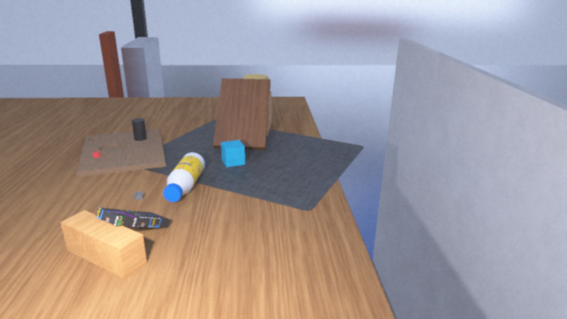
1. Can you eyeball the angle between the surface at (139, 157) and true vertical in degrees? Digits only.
90
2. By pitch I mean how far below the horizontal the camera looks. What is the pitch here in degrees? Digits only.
24
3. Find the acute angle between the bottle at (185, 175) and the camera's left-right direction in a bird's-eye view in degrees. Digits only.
85
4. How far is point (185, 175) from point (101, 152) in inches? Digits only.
11.0
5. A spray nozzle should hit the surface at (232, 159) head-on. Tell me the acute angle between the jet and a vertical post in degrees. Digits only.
90
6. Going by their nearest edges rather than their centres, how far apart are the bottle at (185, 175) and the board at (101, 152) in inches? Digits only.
2.1
